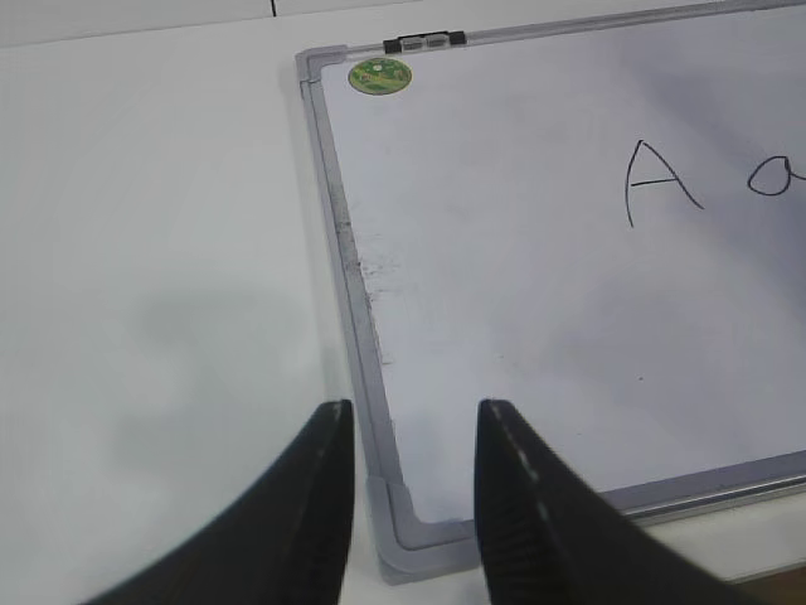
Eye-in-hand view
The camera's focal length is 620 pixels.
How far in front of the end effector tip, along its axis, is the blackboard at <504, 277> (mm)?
Around 264 mm forward.
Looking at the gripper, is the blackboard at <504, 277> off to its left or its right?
For the blackboard at <504, 277>, it's right.
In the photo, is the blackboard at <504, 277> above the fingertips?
Yes.
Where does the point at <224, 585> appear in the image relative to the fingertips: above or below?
In the image, the point at <224, 585> is below the fingertips.
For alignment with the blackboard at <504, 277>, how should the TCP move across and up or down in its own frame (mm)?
Shift 60 mm right and 65 mm down.
